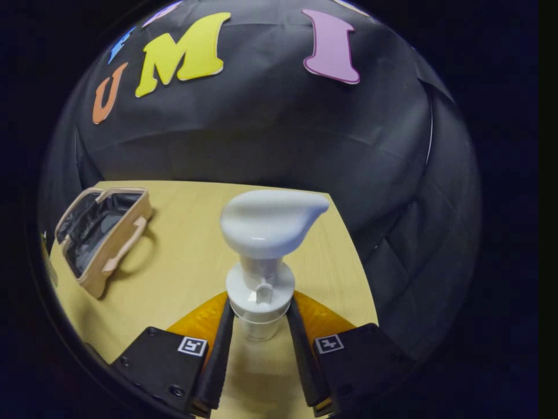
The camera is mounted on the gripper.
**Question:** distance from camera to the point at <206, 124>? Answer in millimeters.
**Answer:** 513

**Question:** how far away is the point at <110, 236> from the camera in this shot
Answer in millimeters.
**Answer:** 247

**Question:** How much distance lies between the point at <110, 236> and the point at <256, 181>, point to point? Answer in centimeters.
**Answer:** 49.0

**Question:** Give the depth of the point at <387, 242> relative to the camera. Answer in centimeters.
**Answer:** 78.0

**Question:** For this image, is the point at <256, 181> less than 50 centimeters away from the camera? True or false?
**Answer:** false

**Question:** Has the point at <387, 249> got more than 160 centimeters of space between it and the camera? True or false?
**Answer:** false

